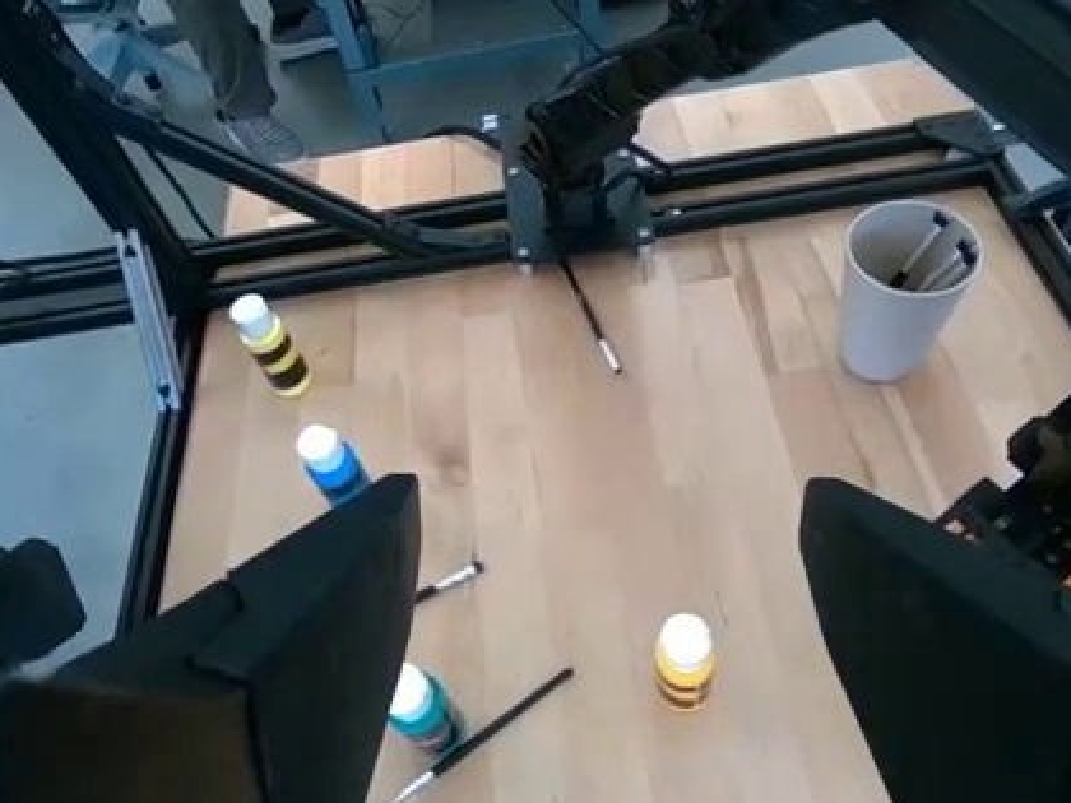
### If this picture were rotated 180 degrees, would the cup end up to the right or left of the white cap at (684, 633)?
left

### Which piece, left or right, would the white cap at (684, 633) land in if the picture were sliced top to bottom at a point between the white cap at (684, 633) and the cup?
left

